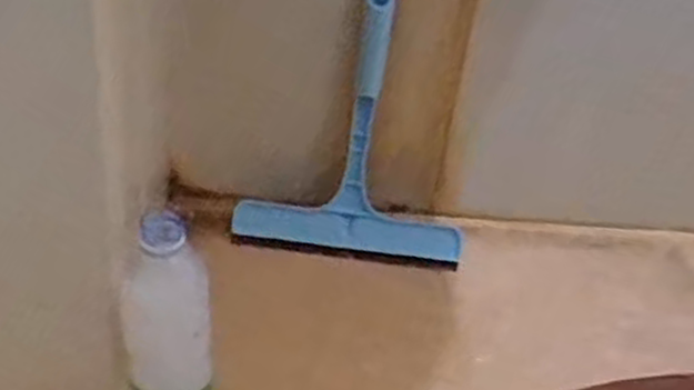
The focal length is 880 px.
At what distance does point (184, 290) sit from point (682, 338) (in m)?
0.551

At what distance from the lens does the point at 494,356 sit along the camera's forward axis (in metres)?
0.859

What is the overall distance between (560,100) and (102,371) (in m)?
0.612

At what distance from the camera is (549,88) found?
40.69 inches

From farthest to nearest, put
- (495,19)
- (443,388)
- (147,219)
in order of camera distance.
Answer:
(495,19) > (443,388) > (147,219)

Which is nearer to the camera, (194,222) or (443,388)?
(443,388)

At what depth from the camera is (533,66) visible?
1006mm

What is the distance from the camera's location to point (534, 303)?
36.76 inches

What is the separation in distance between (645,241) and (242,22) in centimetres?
54.5

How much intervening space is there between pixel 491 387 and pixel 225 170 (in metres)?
0.367

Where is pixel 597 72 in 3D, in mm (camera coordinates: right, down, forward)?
(282, -138, 1011)

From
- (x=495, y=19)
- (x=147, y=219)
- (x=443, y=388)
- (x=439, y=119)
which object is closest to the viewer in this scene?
(x=147, y=219)

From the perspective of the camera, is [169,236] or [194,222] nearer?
[169,236]

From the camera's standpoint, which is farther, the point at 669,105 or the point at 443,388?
the point at 669,105

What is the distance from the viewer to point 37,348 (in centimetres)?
70.0

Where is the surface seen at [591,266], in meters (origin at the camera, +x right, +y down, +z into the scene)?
(0.276, 0.080, 1.014)

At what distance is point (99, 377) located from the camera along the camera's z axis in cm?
72.4

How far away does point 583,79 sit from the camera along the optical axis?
3.339ft

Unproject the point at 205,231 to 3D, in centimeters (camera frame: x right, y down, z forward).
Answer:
(-15.9, 4.1, 98.7)

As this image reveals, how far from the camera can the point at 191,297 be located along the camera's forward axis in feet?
2.103

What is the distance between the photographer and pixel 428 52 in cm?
97.7

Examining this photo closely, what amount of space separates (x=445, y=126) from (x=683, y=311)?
33.3 centimetres
